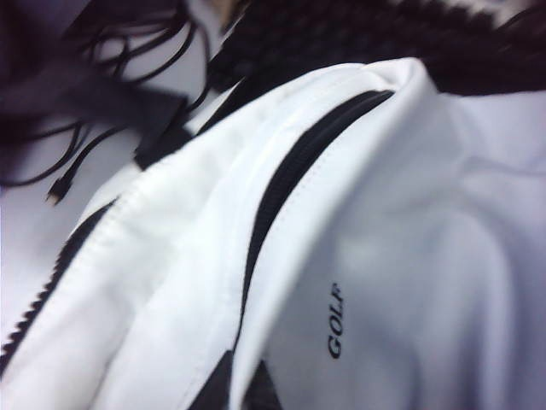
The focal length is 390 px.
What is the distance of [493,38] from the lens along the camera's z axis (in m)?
0.29

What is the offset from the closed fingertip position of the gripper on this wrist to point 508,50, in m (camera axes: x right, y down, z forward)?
(0.178, -0.149, 0.190)

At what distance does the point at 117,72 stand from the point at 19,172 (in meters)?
0.13

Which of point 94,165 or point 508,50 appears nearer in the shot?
point 508,50

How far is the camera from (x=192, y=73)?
0.37 m

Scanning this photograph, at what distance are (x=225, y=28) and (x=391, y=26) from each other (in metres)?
0.16

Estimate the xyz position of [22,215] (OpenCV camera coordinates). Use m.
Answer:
(-0.215, 0.010, 0.328)

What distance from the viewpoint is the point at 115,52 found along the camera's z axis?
0.39 meters

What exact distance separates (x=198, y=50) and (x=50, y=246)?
220 millimetres

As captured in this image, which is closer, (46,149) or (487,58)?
(487,58)

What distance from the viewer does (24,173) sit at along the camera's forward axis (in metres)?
0.35

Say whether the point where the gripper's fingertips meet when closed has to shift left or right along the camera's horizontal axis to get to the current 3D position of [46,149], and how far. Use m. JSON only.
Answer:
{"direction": "left", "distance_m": 0.202}

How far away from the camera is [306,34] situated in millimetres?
324

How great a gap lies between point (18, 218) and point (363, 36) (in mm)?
322

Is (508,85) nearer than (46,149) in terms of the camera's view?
Yes

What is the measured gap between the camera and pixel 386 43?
0.31 metres

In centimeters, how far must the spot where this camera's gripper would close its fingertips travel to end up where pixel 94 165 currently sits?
29.9

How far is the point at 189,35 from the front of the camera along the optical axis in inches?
15.18

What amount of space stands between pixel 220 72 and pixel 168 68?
0.07 metres

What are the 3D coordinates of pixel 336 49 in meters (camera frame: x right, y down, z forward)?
(0.047, -0.124, 0.313)

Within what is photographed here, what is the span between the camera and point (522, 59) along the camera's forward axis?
0.912 ft

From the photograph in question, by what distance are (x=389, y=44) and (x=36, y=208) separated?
0.32 metres

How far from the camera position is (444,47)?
29.6 cm

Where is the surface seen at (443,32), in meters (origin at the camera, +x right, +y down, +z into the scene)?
(0.128, -0.133, 0.303)
